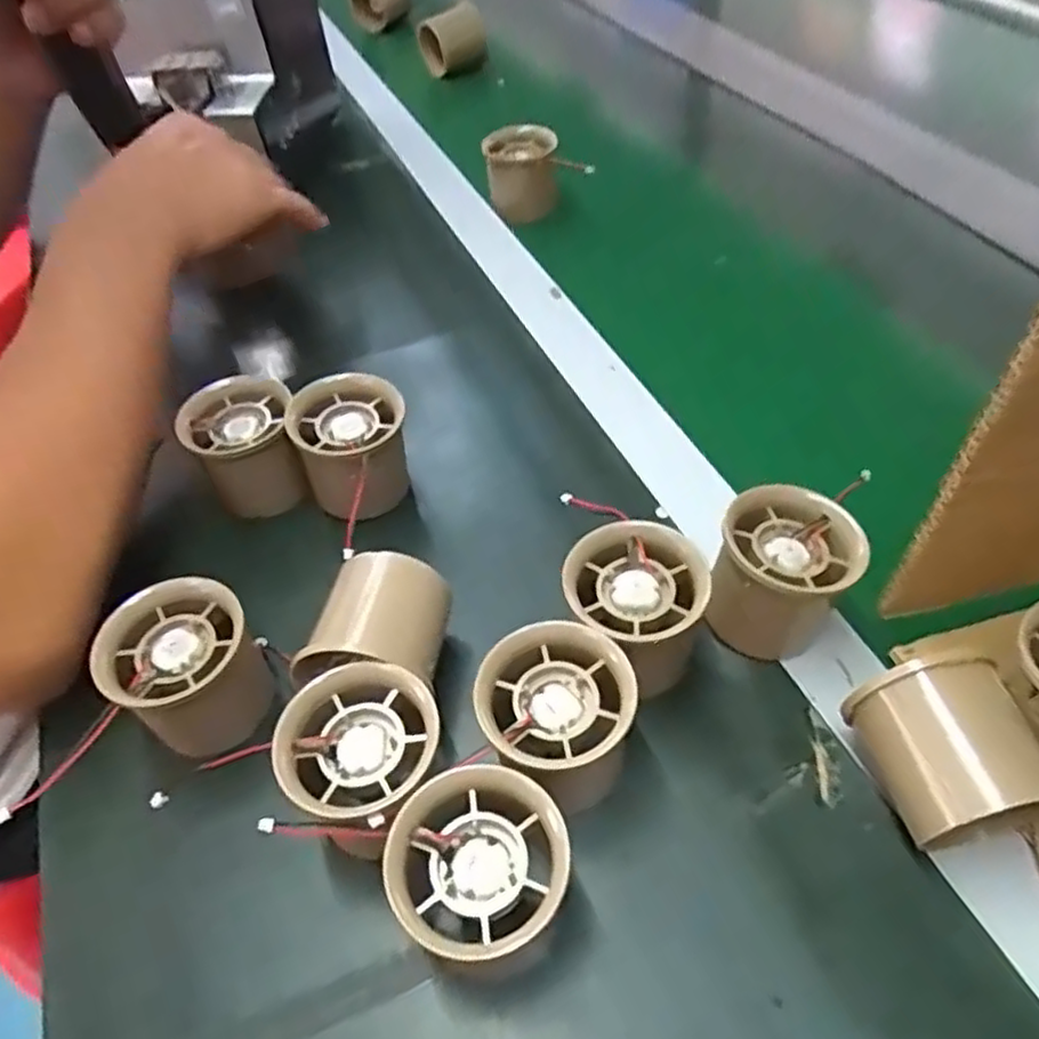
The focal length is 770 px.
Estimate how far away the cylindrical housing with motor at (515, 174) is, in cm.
59.5
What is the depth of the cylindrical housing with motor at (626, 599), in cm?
31.1
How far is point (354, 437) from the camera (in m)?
0.36
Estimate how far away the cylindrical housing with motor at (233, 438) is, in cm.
39.9
